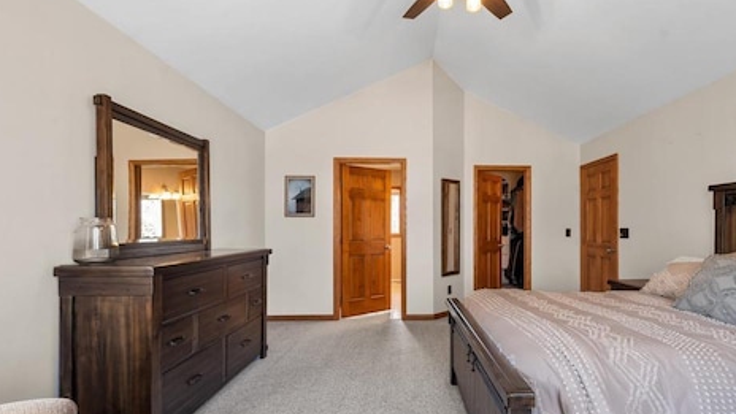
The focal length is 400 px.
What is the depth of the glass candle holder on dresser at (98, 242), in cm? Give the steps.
Endpoints: (73, 243), (118, 243)
Physical span: about 24.4 cm
Span in the image = 118 - 73 = 45 px
Distance = focal length * physical span / span in the image = 400 * 24.4 / 45 = 216.9 cm
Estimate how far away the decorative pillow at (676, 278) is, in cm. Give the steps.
Endpoints: (640, 290), (703, 259)
Physical span: about 45.4 cm
Span in the image = sqrt((703 - 640)^2 + (290 - 259)^2) = 70 px
Distance = focal length * physical span / span in the image = 400 * 45.4 / 70 = 259.4 cm
